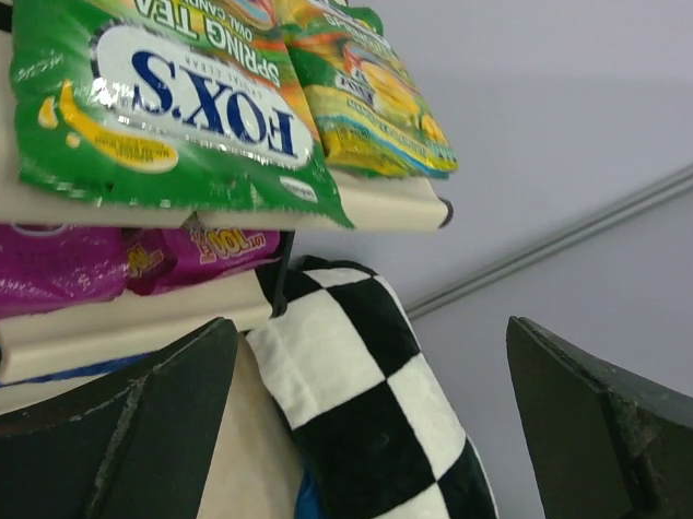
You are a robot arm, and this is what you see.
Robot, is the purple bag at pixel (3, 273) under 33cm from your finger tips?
yep
